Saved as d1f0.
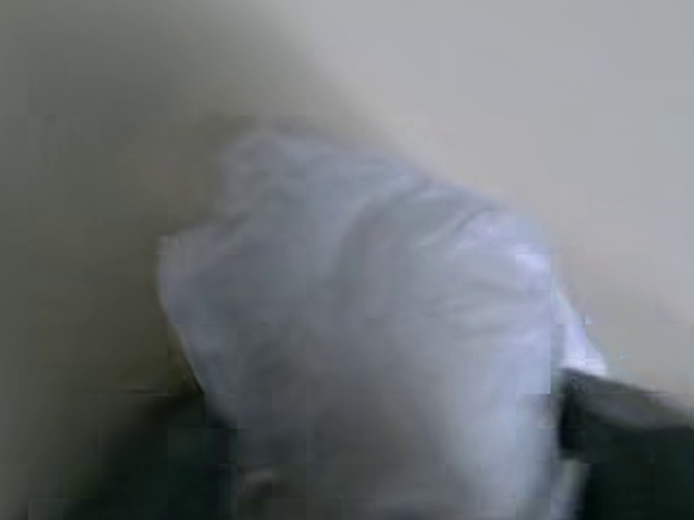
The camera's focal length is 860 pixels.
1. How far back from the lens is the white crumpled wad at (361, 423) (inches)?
In this image, the depth of the white crumpled wad at (361, 423) is roughly 3.3 in.
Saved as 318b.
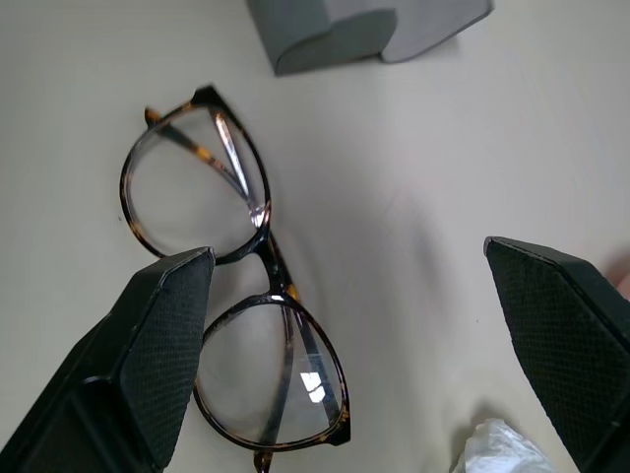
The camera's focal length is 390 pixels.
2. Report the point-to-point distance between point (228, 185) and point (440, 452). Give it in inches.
Taking depth into account, point (228, 185) and point (440, 452) are 5.6 in apart.
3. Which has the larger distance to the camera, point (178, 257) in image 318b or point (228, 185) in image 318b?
Seen from the camera, of point (178, 257) in image 318b and point (228, 185) in image 318b the further one is point (228, 185) in image 318b.
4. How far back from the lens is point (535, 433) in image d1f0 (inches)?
Point (535, 433) in image d1f0 sits 3.3 in from the camera.
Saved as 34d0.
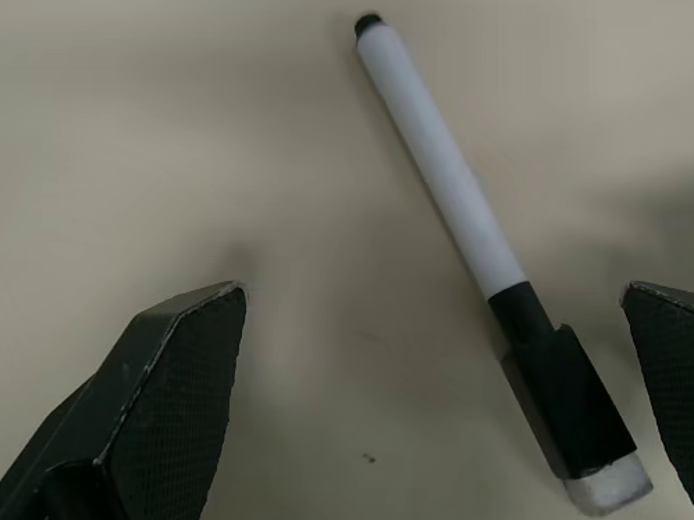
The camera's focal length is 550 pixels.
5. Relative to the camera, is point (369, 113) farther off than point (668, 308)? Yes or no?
yes
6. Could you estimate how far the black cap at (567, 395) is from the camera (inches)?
The depth of the black cap at (567, 395) is 3.7 in.
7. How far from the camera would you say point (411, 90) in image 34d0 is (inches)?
The scene depth at point (411, 90) in image 34d0 is 4.5 in.
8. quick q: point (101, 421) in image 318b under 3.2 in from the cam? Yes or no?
yes
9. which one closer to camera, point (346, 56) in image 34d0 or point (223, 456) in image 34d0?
Of point (346, 56) in image 34d0 and point (223, 456) in image 34d0, the one in front from the camera's view is point (223, 456) in image 34d0.
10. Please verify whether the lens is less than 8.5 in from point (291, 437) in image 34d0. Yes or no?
yes
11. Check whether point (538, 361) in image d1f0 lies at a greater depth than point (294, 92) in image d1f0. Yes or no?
no
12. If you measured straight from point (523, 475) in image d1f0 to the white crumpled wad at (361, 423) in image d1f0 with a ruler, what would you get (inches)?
A string stretched from point (523, 475) in image d1f0 to the white crumpled wad at (361, 423) in image d1f0 would measure 0.6 in.
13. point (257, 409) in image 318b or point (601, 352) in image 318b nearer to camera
Between point (257, 409) in image 318b and point (601, 352) in image 318b, the one more in the foreground is point (601, 352) in image 318b.
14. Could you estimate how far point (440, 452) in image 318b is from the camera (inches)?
As far as I can tell, point (440, 452) in image 318b is 6.5 in from the camera.
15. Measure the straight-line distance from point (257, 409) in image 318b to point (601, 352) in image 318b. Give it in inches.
Measured in 3D, the distance from point (257, 409) in image 318b to point (601, 352) in image 318b is 4.1 in.
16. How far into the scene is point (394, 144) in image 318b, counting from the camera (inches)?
Point (394, 144) in image 318b sits 7.3 in from the camera.
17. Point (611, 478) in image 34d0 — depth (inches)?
Seen from the camera, point (611, 478) in image 34d0 lies at a depth of 3.5 in.
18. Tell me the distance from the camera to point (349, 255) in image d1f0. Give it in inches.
From the lens, point (349, 255) in image d1f0 is about 3.5 in away.
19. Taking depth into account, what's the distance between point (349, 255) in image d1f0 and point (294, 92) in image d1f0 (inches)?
From point (349, 255) in image d1f0 to point (294, 92) in image d1f0 it is 2.0 in.
